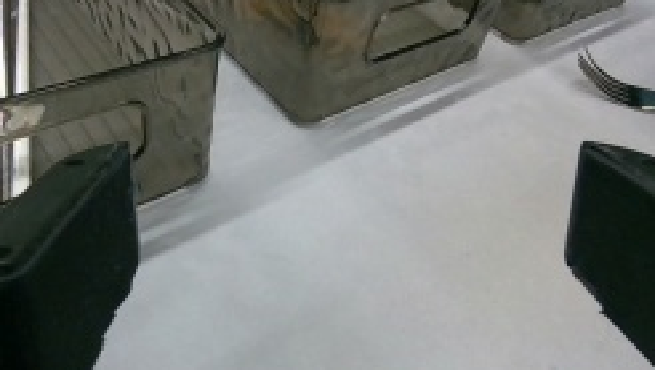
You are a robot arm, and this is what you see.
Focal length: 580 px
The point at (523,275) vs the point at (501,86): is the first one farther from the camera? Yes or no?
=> no
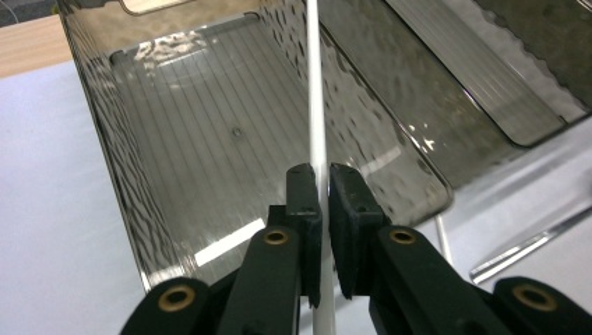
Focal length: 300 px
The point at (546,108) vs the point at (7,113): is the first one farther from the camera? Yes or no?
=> yes
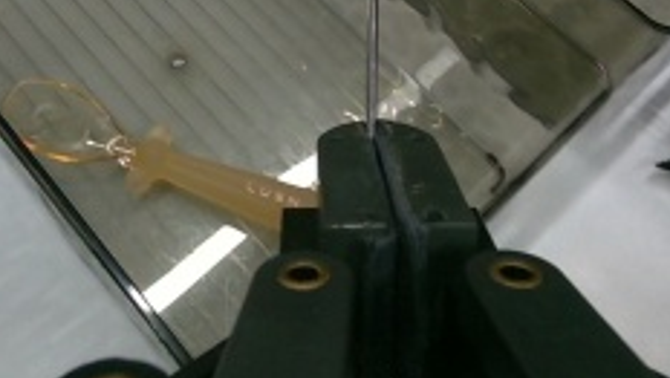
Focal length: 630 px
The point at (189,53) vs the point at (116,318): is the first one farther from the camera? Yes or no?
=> yes
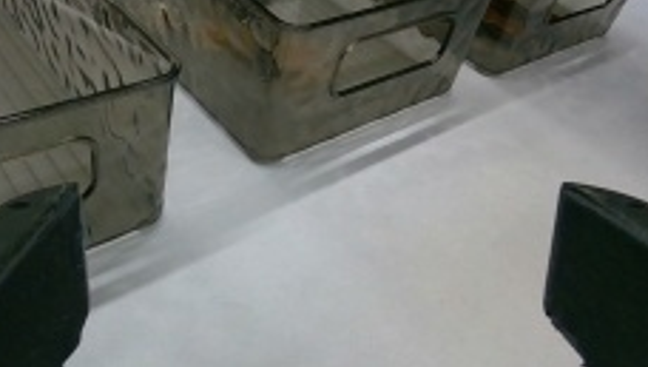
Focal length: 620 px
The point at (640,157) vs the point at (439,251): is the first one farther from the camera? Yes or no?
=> yes
